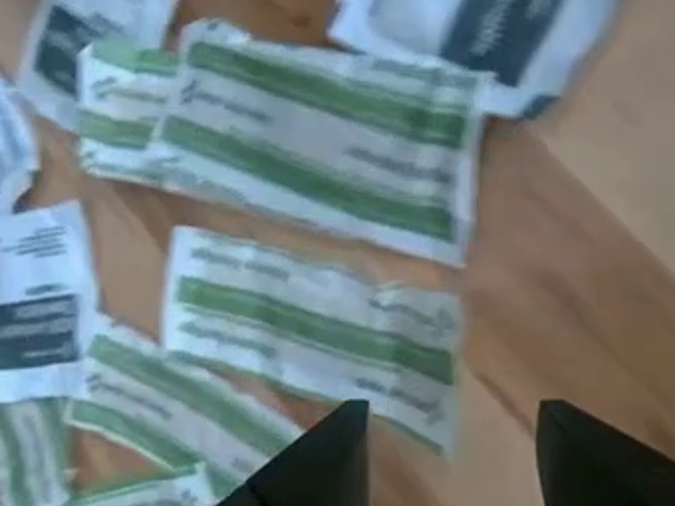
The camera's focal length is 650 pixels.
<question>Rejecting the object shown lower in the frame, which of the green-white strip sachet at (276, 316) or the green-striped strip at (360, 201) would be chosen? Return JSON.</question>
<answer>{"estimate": "the green-striped strip"}</answer>
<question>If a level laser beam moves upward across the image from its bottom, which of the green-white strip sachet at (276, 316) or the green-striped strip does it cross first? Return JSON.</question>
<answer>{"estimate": "the green-white strip sachet"}</answer>
